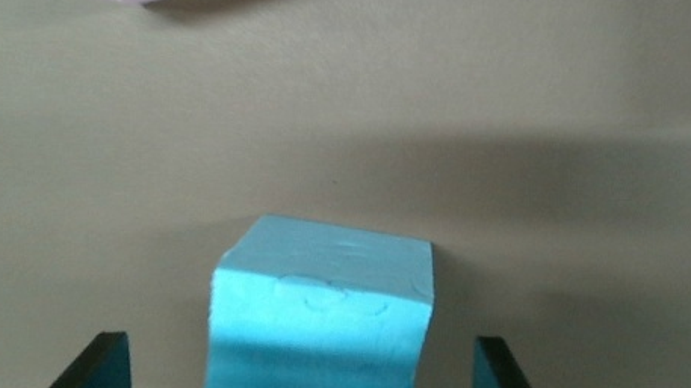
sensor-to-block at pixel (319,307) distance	162 mm
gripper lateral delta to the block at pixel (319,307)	4 mm right
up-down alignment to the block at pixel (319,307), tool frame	13 mm up
